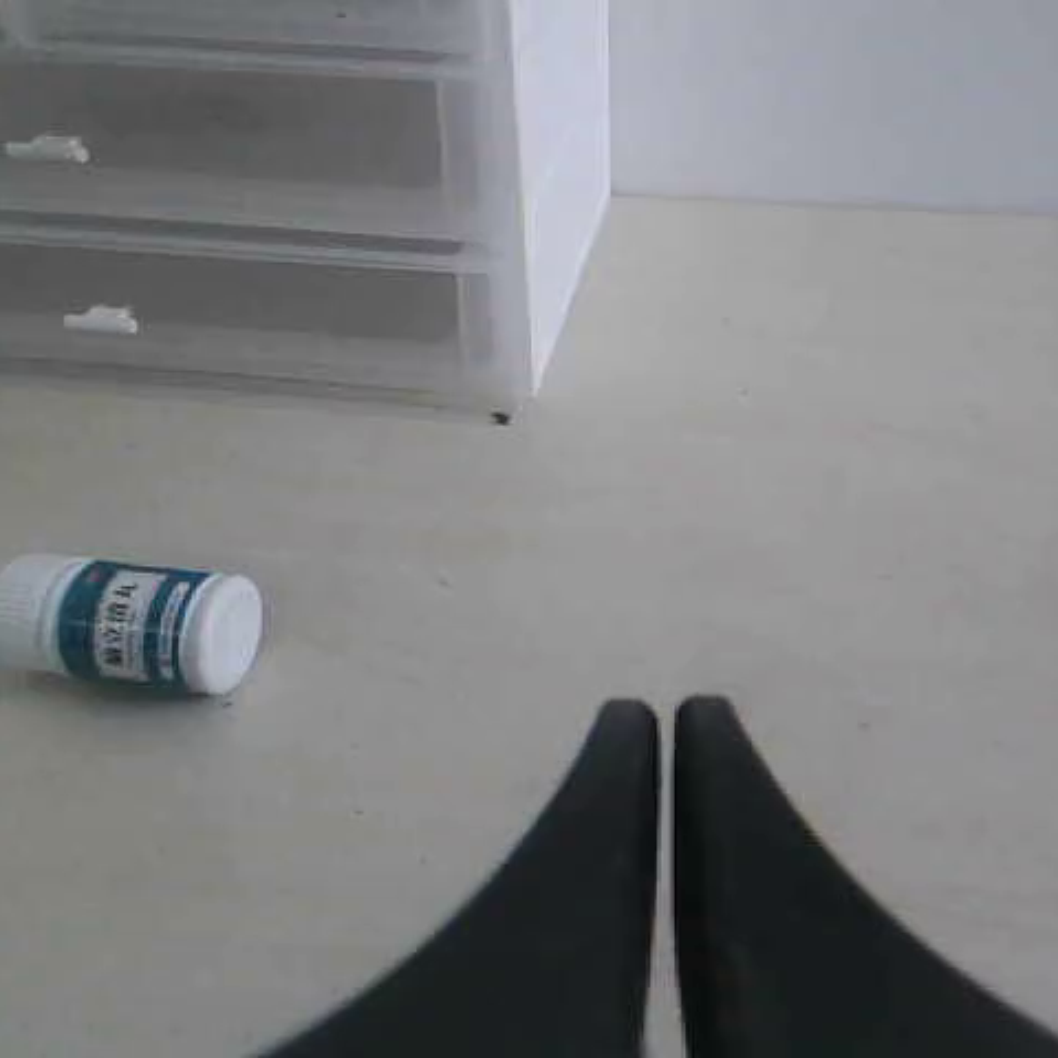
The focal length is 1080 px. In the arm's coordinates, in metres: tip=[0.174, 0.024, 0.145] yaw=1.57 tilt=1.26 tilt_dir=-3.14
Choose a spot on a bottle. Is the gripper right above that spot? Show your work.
Bottle: pixel (87, 618)
Where the gripper would land: below the image
Gap right in the image ≈ -0.169 m
Gap up in the image ≈ 0.152 m
Image right, in the arm's axes = (cos(yaw), sin(yaw)) = (cos(1.57), sin(1.57)) = (0.001, 1.000)
Image up, in the arm's axes = (-sin(yaw), cos(yaw)) = (-1.000, 0.001)
Move = gap right × image right + gap up × image up = -0.169 × (0.001, 1.000) + 0.152 × (-1.000, 0.001) = (-0.152, -0.169) m
Goal = tip + move = (0.174, 0.024) + (-0.152, -0.169) = (0.022, -0.145) m
Distance to move = √((-0.152)² + (-0.169)²) = 0.227 m
Lined up (within 0.02 m)? 0.227 ≥ 0.02, so no
